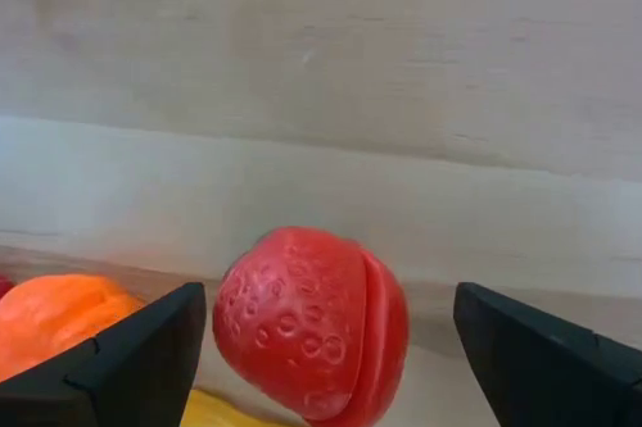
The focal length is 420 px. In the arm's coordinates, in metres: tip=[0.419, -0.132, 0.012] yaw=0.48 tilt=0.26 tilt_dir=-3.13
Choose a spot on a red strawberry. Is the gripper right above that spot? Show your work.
Red strawberry: pixel (311, 326)
Spot straight below the gripper: (344, 300)
Error right in the image ≈ -0.004 m
Error up in the image ≈ 0.004 m
Image right, in the arm's axes = (cos(yaw), sin(yaw)) = (cos(0.48), sin(0.48)) = (0.887, 0.462)
Image up, in the arm's axes = (-sin(yaw), cos(yaw)) = (-0.462, 0.887)
Move = error right × image right + error up × image up = -0.004 × (0.887, 0.462) + 0.004 × (-0.462, 0.887) = (-0.005, 0.002) m
New position = tip + move = (0.419, -0.132) + (-0.005, 0.002) = (0.414, -0.130) m
Length of the move = √((-0.005)² + 0.002²) = 0.005 m
Lined up (within 0.02 m)? 0.005 < 0.02, so yes
